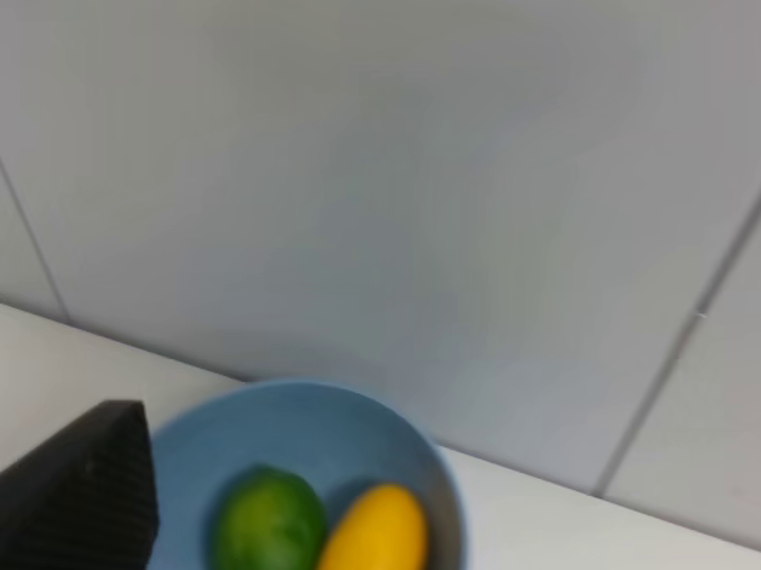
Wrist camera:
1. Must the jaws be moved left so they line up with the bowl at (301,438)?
Yes.
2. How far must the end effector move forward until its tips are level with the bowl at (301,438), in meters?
0.33 m.
